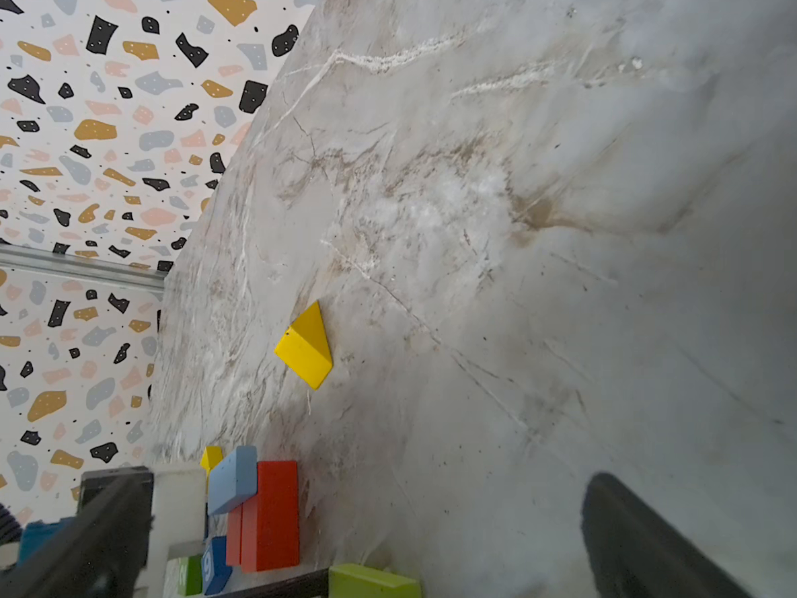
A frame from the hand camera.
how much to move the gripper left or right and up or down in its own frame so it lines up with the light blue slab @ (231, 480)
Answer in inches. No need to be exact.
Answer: 3 to the left, then 7 down
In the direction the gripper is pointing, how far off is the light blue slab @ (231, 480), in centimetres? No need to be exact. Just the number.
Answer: 14
